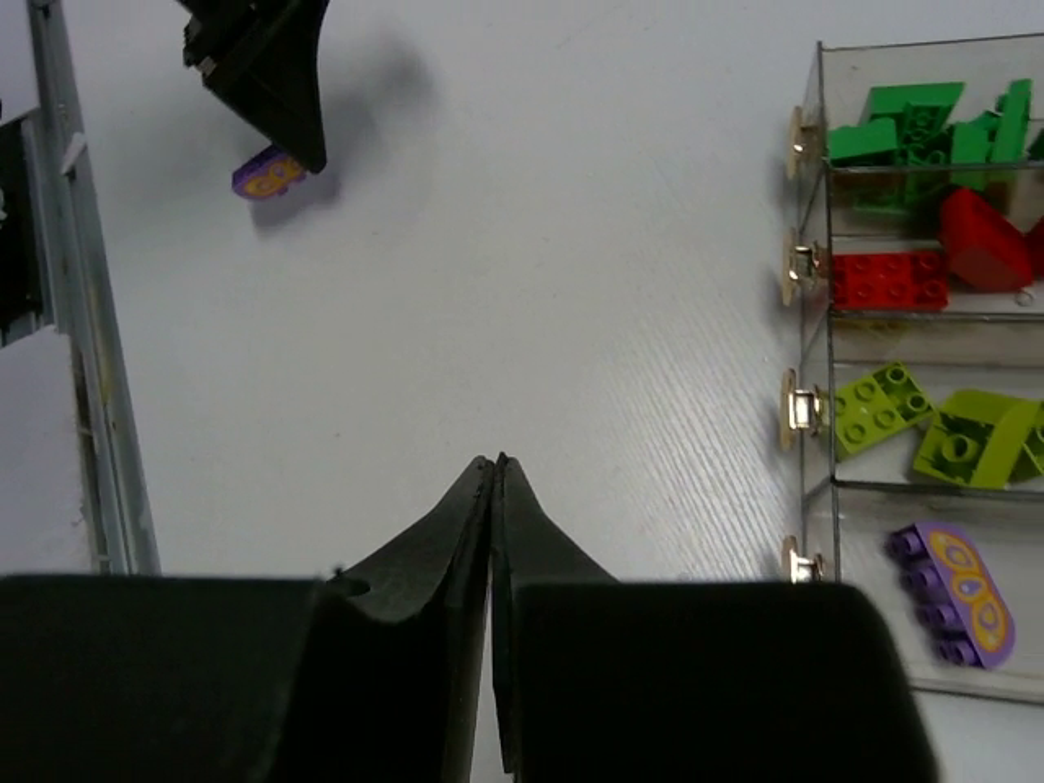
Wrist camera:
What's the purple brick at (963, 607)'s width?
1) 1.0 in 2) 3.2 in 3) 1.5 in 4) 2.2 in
3)
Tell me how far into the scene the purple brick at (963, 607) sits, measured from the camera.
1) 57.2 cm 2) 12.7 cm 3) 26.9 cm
3)
